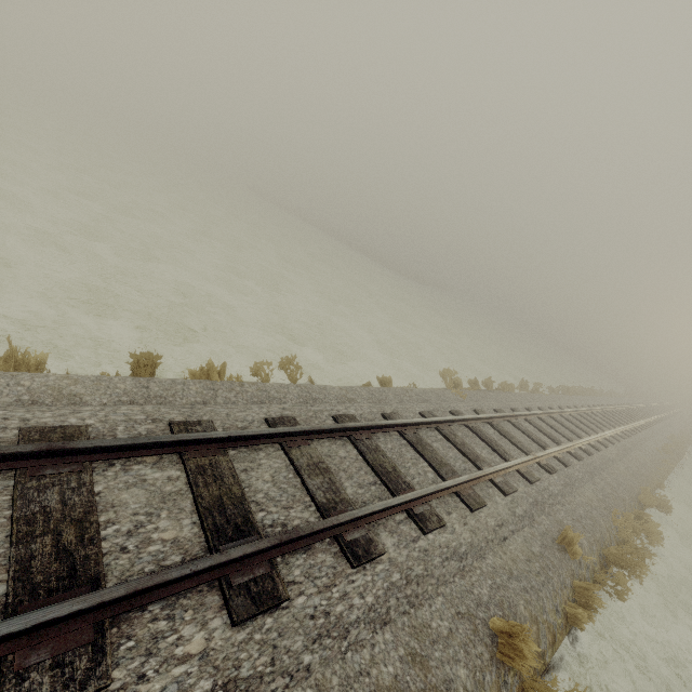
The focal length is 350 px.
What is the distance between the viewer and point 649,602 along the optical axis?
7738 mm

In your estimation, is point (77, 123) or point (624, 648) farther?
point (77, 123)

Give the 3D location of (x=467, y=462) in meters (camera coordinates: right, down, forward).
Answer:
(2.58, 2.46, 7.34)

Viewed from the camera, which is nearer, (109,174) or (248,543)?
(248,543)

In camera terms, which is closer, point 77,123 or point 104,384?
point 104,384

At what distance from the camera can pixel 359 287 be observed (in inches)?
1048

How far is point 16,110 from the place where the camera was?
27.1 meters

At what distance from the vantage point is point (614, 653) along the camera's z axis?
6.07 metres

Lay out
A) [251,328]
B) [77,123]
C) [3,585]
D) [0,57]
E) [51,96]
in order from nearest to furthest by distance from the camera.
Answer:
[3,585], [251,328], [77,123], [51,96], [0,57]

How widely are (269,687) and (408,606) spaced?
1.79m

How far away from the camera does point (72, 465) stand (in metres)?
3.39

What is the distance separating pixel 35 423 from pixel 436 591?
16.3ft

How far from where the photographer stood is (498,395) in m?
13.9

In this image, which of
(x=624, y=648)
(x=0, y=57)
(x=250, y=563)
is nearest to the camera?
(x=250, y=563)

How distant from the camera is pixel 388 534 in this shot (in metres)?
4.54

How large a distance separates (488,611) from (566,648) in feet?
7.21

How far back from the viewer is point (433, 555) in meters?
4.61

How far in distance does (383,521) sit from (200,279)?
460 inches

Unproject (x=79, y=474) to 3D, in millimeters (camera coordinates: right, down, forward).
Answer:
(-2583, 1242, 3354)
